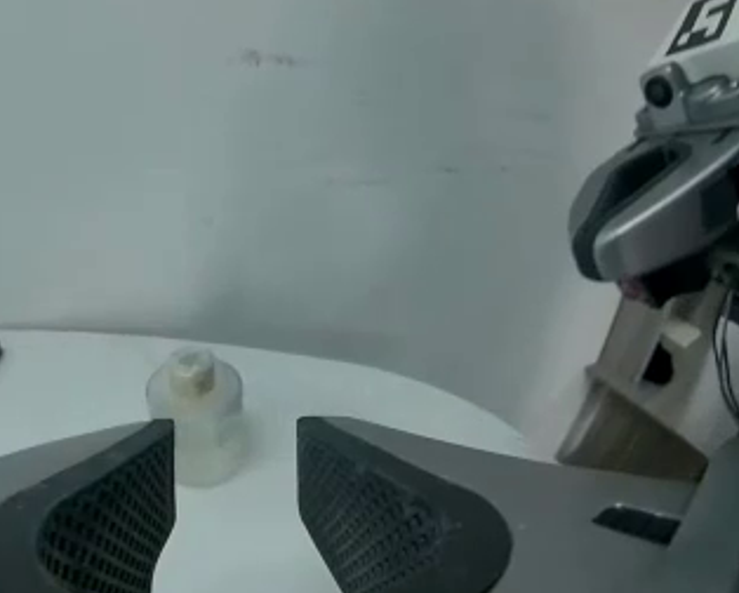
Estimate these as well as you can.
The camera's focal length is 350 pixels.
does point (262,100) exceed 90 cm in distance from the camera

No.

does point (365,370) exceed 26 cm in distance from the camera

Yes.

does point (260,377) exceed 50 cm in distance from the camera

No.

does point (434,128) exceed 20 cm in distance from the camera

Yes.

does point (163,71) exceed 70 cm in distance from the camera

No.

